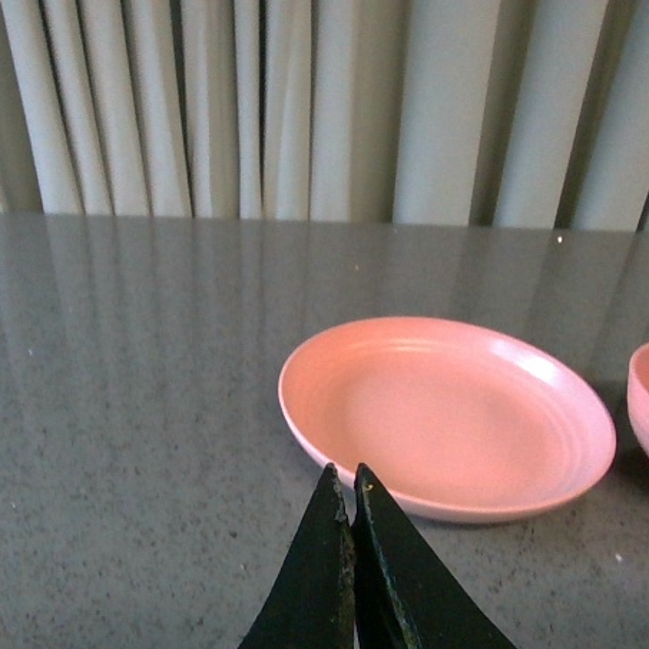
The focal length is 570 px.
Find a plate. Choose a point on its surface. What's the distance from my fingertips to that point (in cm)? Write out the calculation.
Where the fingertips would meet: at (333, 472), depth ≈ 10.2 cm
Plate: at (479, 430), depth ≈ 35.1 cm
Forward = object depth - fingertip depth = 35.1 - 10.2 = 24.9 cm
Right of the fingertips ≈ 11.1 cm
Down from the fingertips ≈ 2.7 cm
Straight-line distance = √(forward² + right² + down²) = √(24.9² + 11.1² + 2.7²) = 27.4 cm
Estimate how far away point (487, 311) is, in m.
0.510
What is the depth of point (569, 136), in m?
0.658
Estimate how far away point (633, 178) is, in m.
0.675
